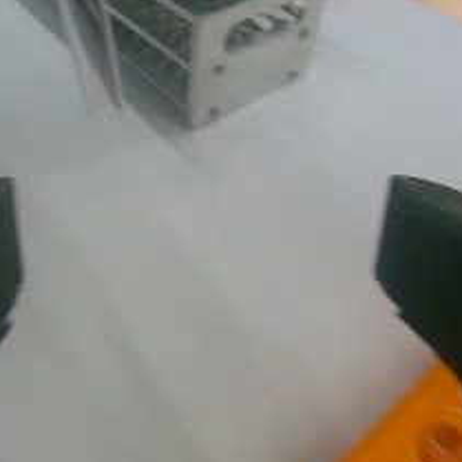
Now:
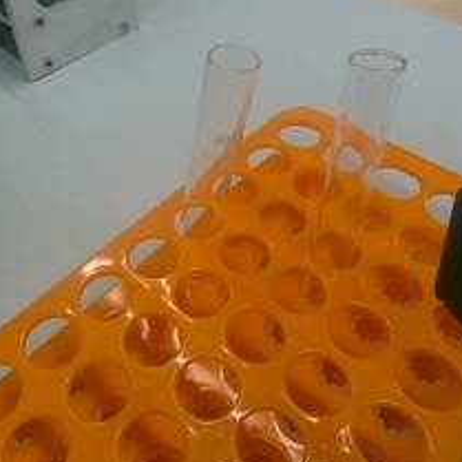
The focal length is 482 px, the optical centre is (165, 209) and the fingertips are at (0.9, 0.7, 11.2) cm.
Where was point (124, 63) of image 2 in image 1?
[294, 120]
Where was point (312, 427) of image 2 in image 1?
out of view
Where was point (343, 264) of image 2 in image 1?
out of view
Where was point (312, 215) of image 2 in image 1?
out of view
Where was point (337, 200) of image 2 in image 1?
out of view
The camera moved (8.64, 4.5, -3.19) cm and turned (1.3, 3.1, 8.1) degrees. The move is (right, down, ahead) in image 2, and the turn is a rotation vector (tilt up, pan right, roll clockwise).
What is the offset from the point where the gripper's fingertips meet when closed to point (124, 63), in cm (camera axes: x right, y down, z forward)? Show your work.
Same point in image 1: (294, 120)
Lens distortion: small
Corrected for the turn = (294, 120) rotated by (-1.3, -3.1, -8.1) degrees = (253, 117)
Shift in x = 253 - 124 = 129 px
Pixels from centre = 253 - 165 = 88 px
Depth = (focal length * move right - pixels from centre * move ahead) / shift = (482 * 8.64 - 88 * (-3.19)) / 129 = (4164.48 - (-280.72)) / 129 = 4445.2 / 129 = 34.5 cm
Right of the camera = (x - centre x) * depth / focal length = (124 - 165) * 34.5 / 482 = -2.9 cm
Down from the camera = (y - centre y) * depth / focal length = (63 - 209) * 34.5 / 482 = -10.5 cm
From the fingertips = (right, down, depth) - fingertips = (-2.9, -10.5, 34.5) - (0.9, 0.7, 11.2) = (-3.8, -11.2, 23.3) cm
Would closing now pinch that exact spot? no
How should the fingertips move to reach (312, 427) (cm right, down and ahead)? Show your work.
Same point in image 1: out of view, so can't triangulate
Depth ~ 12.9 cm
Right of the camera = (x - centre x) * depth / focal length = (312 - 165) * 12.9 / 482 = 3.9 cm
Down from the camera = (y - centre y) * depth / focal length = (427 - 209) * 12.9 / 482 = 5.8 cm
From the fingertips = (right, down, depth) - fingertips = (3.9, 5.8, 12.9) - (0.9, 0.7, 11.2) = (3.0, 5.1, 1.7) cm
Would closing now pinch that exact spot? no
